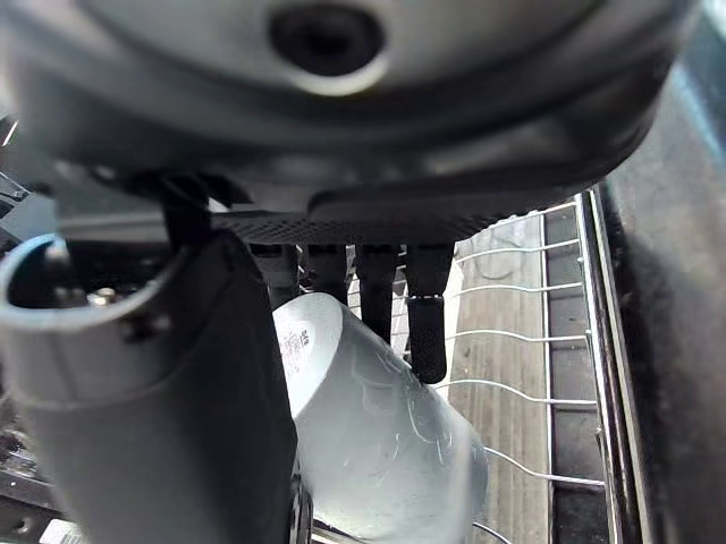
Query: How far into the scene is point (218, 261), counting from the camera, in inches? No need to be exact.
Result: 2 inches.
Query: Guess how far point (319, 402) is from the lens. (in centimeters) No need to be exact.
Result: 10 centimeters.
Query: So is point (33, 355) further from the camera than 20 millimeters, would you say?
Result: Yes.
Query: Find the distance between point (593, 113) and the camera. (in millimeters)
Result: 51 millimeters.
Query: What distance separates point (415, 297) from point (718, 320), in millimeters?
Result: 112 millimeters.
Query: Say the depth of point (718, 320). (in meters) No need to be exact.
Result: 0.13 meters.
